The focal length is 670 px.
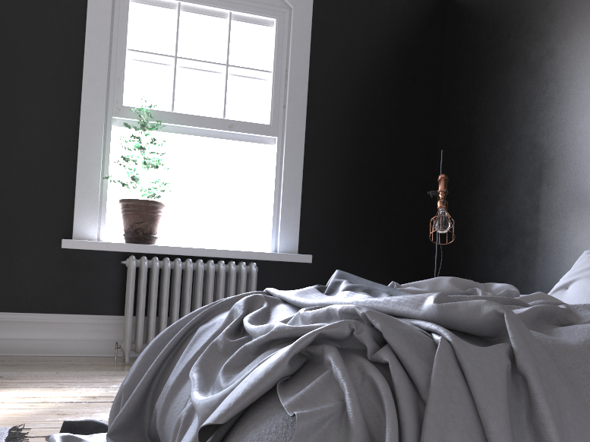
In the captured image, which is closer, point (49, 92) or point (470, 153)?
point (49, 92)

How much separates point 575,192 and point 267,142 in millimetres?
2523

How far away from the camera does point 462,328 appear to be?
71.5 inches

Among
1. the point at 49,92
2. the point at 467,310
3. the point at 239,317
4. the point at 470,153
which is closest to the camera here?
the point at 467,310

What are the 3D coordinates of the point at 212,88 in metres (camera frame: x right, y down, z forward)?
(-0.68, -1.10, 5.66)

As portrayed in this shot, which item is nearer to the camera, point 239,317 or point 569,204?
point 239,317

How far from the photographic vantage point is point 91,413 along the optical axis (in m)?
3.46

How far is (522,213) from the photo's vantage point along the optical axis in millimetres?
5146

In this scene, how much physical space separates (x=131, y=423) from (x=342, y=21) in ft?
14.6

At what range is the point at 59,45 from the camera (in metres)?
5.37

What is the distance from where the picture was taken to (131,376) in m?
2.86

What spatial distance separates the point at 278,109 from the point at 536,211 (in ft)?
7.48

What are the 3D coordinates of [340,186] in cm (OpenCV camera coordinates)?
(41, -31, 609)

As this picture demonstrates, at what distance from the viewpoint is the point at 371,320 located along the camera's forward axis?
1752 millimetres

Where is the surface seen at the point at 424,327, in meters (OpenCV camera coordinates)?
(0.36, 0.29, 1.84)

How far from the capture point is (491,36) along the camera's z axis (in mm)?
5754

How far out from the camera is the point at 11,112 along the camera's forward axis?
17.2 ft

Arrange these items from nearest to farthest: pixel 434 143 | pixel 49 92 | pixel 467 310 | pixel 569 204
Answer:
pixel 467 310
pixel 569 204
pixel 49 92
pixel 434 143

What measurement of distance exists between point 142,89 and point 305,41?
1.47m

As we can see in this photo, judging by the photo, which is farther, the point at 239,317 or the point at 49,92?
the point at 49,92

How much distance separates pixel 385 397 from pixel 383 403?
0.02m

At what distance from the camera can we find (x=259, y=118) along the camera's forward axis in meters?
5.78

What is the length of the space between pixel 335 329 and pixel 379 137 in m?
4.64
